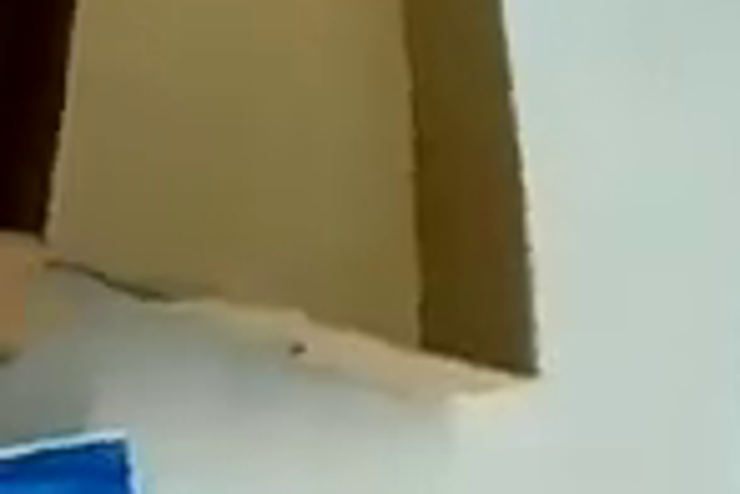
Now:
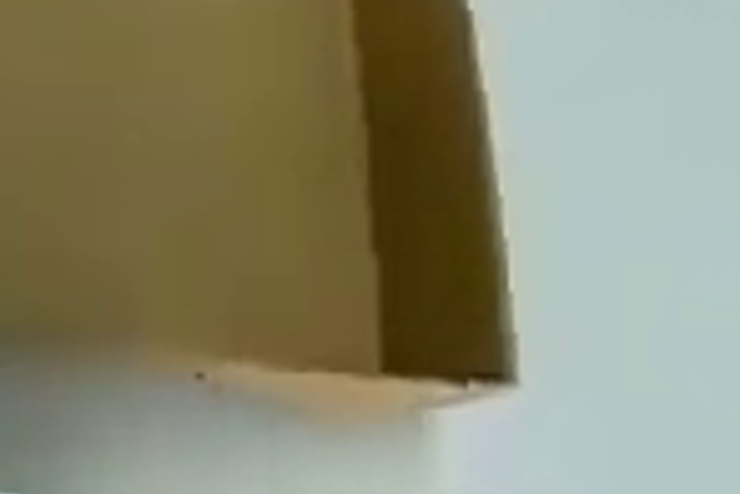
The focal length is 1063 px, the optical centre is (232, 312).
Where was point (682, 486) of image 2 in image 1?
[655, 482]
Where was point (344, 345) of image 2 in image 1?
[396, 326]
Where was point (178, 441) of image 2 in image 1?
[246, 404]
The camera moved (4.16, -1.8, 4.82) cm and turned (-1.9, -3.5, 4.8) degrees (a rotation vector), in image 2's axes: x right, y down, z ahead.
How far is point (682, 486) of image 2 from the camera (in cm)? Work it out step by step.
In image 1: (655, 482)
Lens distortion: too large to triangulate
Depth by eye: about 31.1 cm
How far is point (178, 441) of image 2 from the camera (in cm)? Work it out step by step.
In image 1: (246, 404)
Lens distortion: small
With the camera's turn undone = (246, 404) rotated by (1.9, 3.5, -4.8) degrees = (317, 365)
Shift in x = 317 - 178 = 139 px
Pixels from centre = 317 - 232 = 85 px
Depth = (focal length * move right - pixels from centre * move ahead) / shift = (1063 * 4.16 - 85 * 4.82) / 139 = (4422.08 - 409.7) / 139 = 4012.38 / 139 = 28.9 cm
